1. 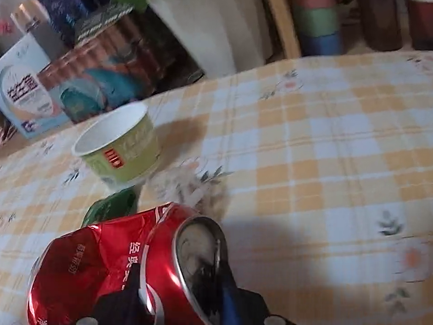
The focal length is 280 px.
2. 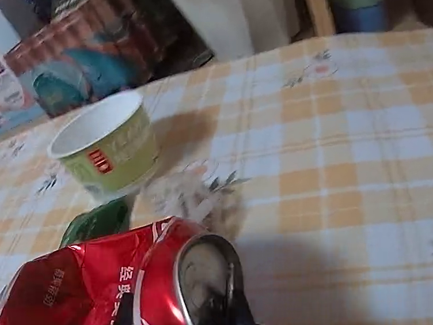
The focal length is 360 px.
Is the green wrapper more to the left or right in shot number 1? Left.
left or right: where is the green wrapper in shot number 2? Left.
